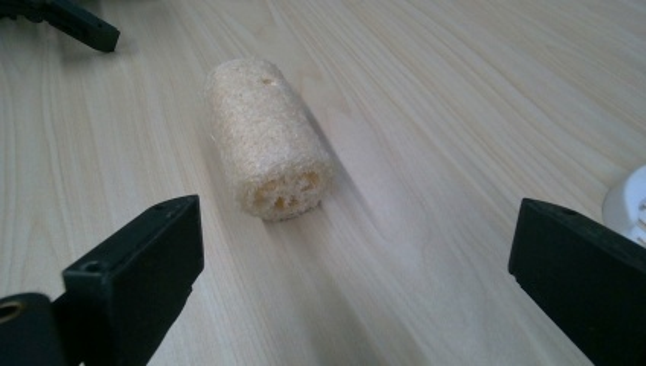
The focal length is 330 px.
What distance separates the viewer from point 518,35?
0.251 metres

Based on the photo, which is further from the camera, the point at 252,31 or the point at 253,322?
the point at 252,31

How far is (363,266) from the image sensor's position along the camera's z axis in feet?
0.532

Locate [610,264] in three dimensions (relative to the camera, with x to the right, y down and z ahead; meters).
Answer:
(0.055, 0.016, 0.063)

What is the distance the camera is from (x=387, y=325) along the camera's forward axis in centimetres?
14.8

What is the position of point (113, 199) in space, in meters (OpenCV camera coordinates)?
(-0.120, 0.009, 0.189)

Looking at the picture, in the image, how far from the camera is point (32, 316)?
0.050 metres

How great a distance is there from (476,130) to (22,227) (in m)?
0.268

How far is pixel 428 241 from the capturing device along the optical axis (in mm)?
167

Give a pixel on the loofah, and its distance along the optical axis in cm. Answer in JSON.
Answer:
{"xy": [267, 141], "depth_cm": 14.4}

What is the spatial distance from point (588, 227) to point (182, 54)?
27.2 centimetres

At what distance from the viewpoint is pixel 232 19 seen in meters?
0.277

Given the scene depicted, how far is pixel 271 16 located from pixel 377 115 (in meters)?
0.139

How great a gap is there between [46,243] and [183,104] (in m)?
0.113

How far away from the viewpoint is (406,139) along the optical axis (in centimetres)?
20.2

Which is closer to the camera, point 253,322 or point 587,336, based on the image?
point 587,336

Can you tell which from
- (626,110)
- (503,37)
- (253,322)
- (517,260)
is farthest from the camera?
(503,37)

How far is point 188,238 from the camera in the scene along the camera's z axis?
0.258 feet
